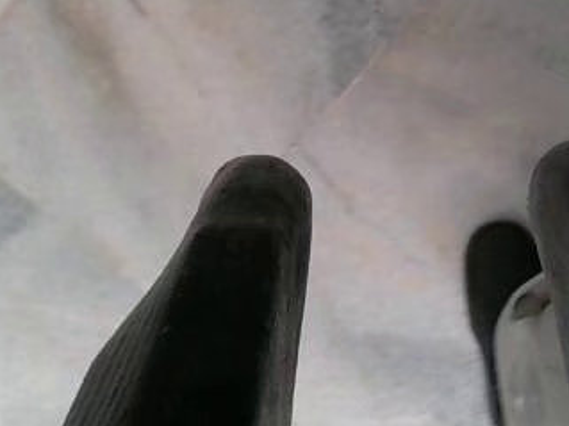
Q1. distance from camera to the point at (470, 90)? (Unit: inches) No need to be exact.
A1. I'd estimate 24 inches.

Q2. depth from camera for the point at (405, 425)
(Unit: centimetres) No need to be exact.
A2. 65 centimetres.

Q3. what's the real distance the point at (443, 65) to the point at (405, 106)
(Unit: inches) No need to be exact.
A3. Roughly 2 inches.

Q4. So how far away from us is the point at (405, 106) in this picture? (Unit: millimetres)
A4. Somewhere near 624 millimetres.

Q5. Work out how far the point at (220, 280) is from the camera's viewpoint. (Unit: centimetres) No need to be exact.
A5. 7 centimetres.

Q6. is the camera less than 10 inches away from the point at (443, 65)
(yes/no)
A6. No.

